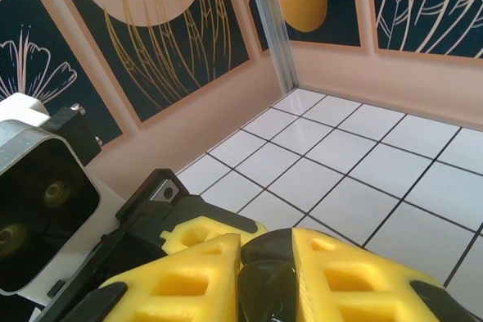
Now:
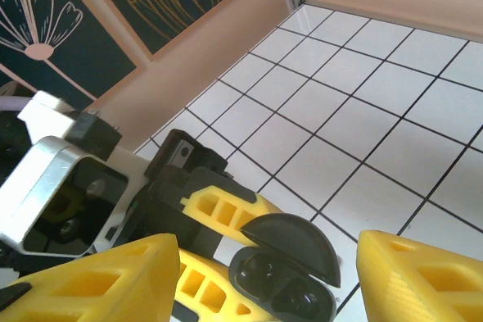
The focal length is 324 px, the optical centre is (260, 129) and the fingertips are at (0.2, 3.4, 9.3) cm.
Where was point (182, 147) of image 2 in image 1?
[166, 187]
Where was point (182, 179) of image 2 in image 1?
[164, 211]
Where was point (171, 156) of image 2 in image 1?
[152, 196]
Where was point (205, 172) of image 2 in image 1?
[195, 201]
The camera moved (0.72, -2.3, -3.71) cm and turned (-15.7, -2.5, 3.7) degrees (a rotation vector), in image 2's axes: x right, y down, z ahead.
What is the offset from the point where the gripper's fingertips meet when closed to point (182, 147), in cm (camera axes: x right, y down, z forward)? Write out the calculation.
Match in image 1: (166, 187)
Lens distortion: small
With the camera's turn undone = (166, 187) rotated by (15.7, 2.5, -3.7) degrees = (183, 103)
Shift in y = 103 - 147 = -44 px
Pixels from centre = 103 - 129 = -26 px
Depth = (focal length * move down - pixels from centre * move ahead) / shift = (324 * (-2.3) - (-26) * (-3.71)) / (-44) = (-745.2 - 96.46) / (-44) = -841.66 / (-44) = 19.1 cm
Right of the camera = (x - centre x) * depth / focal length = (182 - 260) * 19.1 / 324 = -4.6 cm
Down from the camera = (y - centre y) * depth / focal length = (147 - 129) * 19.1 / 324 = 1.1 cm
Offset = (right, down, depth) - fingertips = (-4.6, 1.1, 19.1) - (0.2, 3.4, 9.3) = (-4.8, -2.3, 9.8) cm
Would the fingertips close on that exact spot? no
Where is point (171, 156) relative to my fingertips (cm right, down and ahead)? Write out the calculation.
Match in image 1: (152, 196)
Lens distortion: small
With the camera's turn undone = (152, 196) rotated by (15.7, 2.5, -3.7) degrees = (171, 112)
Shift in y = 112 - 156 = -44 px
Pixels from centre = 112 - 129 = -17 px
Depth = (focal length * move down - pixels from centre * move ahead) / shift = (324 * (-2.3) - (-17) * (-3.71)) / (-44) = (-745.2 - 63.07) / (-44) = -808.27 / (-44) = 18.4 cm
Right of the camera = (x - centre x) * depth / focal length = (171 - 260) * 18.4 / 324 = -5.1 cm
Down from the camera = (y - centre y) * depth / focal length = (156 - 129) * 18.4 / 324 = 1.5 cm
Offset = (right, down, depth) - fingertips = (-5.1, 1.5, 18.4) - (0.2, 3.4, 9.3) = (-5.3, -1.9, 9.1) cm
Would the fingertips close on that exact spot? no
